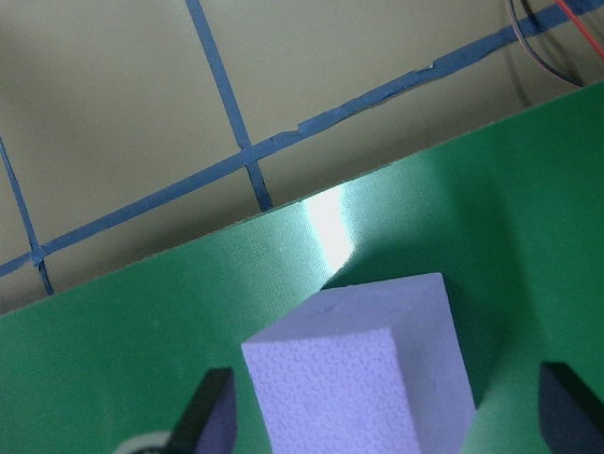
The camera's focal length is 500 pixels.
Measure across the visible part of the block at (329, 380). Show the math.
True size ≈ 8.5 cm
Endpoints: (255, 392), (463, 360)
Apparent size = √((463 − 255)² + (392 − 360)²) = 210 px
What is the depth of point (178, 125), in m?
0.35
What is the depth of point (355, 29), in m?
0.29
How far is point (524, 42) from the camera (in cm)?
24.1
